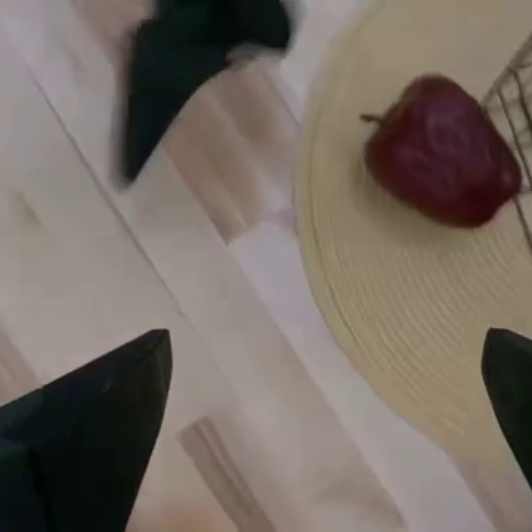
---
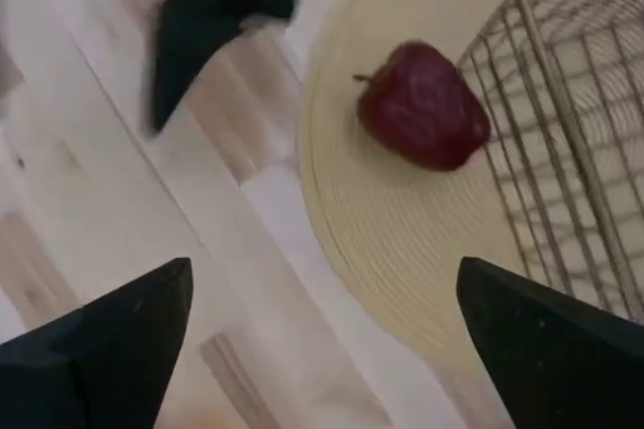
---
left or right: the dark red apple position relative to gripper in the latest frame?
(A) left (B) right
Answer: B
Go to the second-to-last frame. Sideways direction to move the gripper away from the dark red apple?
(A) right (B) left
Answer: B
